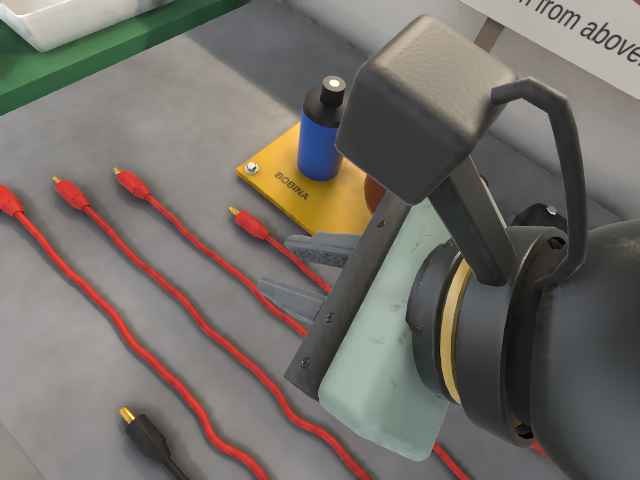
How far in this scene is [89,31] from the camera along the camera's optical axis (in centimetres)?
48.8

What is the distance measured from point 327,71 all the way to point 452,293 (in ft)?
1.61

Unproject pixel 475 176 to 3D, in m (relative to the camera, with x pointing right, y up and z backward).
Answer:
(0.036, 0.015, -0.073)

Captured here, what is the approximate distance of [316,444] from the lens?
273 millimetres

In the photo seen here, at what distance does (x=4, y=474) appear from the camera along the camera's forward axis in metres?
0.85

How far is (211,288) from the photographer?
322 millimetres

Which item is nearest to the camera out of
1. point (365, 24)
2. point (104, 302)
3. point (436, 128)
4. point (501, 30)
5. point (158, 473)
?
point (436, 128)

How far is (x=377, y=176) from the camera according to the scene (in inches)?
2.67

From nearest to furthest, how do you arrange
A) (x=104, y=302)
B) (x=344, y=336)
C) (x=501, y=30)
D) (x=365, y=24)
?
(x=344, y=336), (x=104, y=302), (x=501, y=30), (x=365, y=24)

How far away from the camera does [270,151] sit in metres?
0.40

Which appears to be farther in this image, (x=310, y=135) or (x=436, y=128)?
(x=310, y=135)

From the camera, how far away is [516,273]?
0.278ft

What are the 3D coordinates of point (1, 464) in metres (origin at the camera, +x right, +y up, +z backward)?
(-0.860, -0.606, -0.856)

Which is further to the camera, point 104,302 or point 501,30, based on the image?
point 501,30

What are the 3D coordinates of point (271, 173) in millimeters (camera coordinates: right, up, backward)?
(-59, 80, -383)

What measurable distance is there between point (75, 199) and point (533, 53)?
1.839 feet

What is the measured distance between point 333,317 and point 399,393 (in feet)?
0.13

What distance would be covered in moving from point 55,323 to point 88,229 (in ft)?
0.32

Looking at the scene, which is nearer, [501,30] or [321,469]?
[321,469]

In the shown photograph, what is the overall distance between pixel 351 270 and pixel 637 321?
3.69 inches

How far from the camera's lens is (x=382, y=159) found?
63 millimetres

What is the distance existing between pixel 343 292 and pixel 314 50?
1.651 ft

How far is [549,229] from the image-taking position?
0.10 metres
